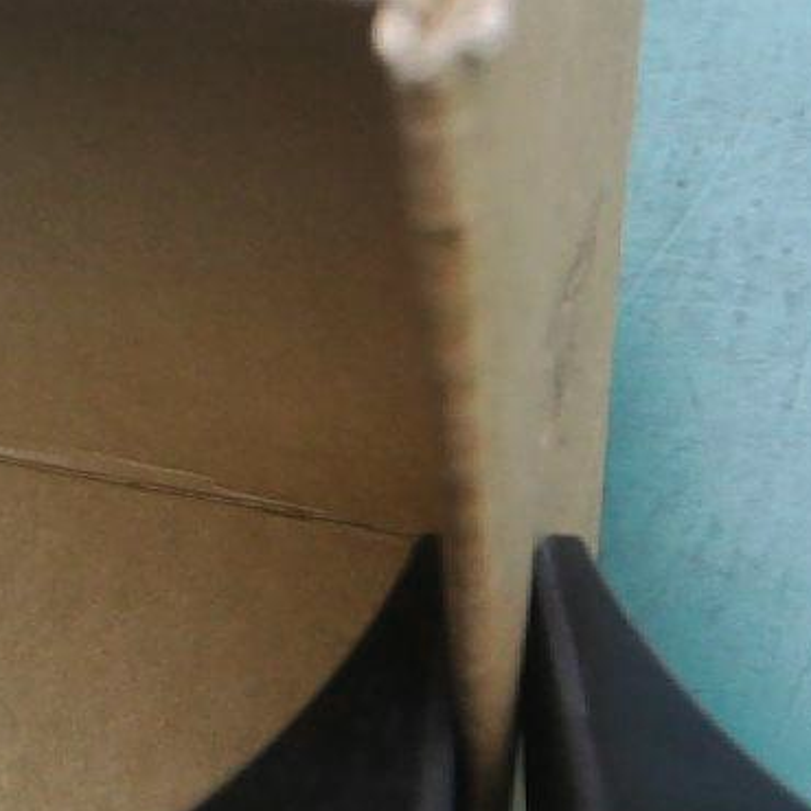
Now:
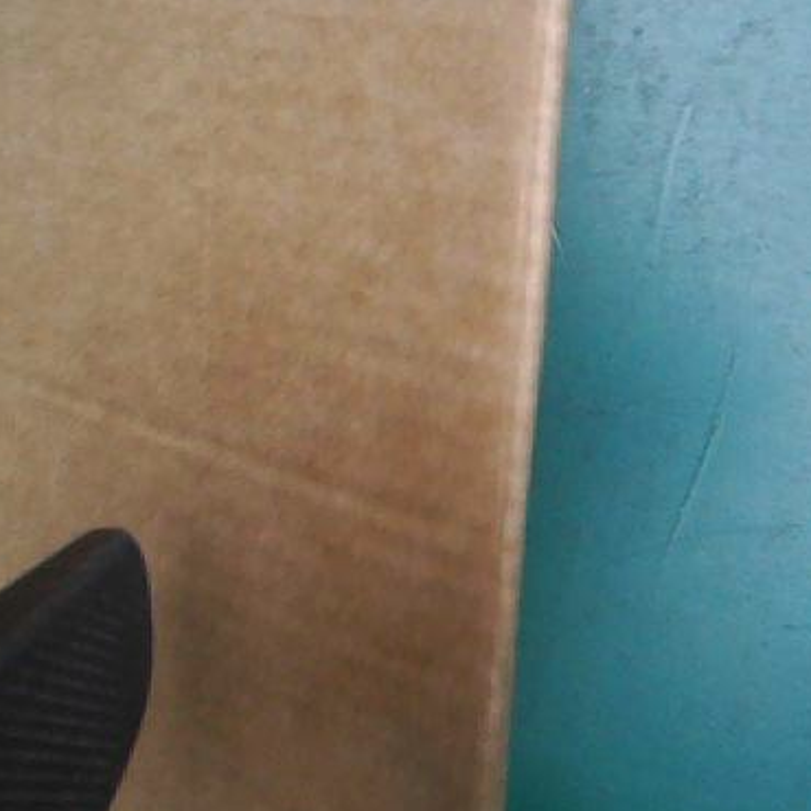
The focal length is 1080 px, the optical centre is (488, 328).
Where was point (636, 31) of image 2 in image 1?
[785, 250]
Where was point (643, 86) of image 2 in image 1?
[788, 293]
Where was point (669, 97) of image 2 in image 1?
[810, 303]
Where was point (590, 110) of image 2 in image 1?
[741, 307]
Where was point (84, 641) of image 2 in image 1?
on the gripper
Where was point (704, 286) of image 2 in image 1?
out of view
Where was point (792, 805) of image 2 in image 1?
out of view
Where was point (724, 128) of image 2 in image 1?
out of view
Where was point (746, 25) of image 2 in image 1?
out of view
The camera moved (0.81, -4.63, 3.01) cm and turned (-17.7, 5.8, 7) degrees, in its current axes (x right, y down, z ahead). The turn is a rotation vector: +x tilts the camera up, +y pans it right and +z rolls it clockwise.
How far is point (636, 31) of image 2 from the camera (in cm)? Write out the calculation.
In image 1: (785, 250)
Lens distortion: small
Without the rotation = (785, 250) rotated by (17.7, -5.8, -7) degrees = (655, -130)
Shift in y = -130 - 31 = -161 px
Pixels from centre = -130 - 328 = -458 px
Depth = (focal length × move down - pixels from centre × move ahead) / shift = (1080 × (-4.63) - (-458) × 3.01) / (-161) = (-5000.4 - (-1378.58)) / (-161) = -3621.82 / (-161) = 22.5 cm
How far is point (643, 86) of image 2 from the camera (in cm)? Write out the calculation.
In image 1: (788, 293)
Lens distortion: small
Without the rotation = (788, 293) rotated by (17.7, -5.8, -7) degrees = (660, -82)
Shift in y = -82 - 86 = -168 px
Pixels from centre = -82 - 328 = -410 px
Depth = (focal length × move down - pixels from centre × move ahead) / shift = (1080 × (-4.63) - (-410) × 3.01) / (-168) = (-5000.4 - (-1234.1)) / (-168) = -3766.3 / (-168) = 22.4 cm
